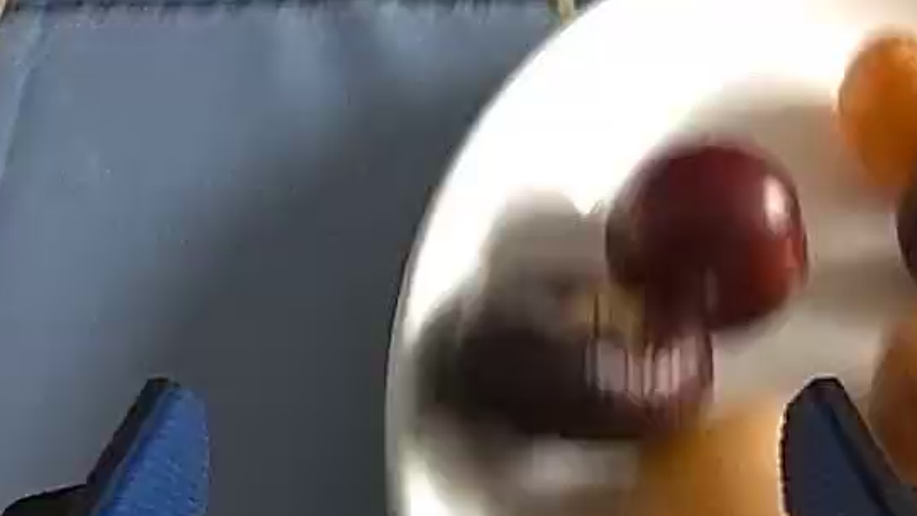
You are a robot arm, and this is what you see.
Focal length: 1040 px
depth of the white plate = 237 millimetres
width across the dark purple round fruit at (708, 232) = 37 millimetres
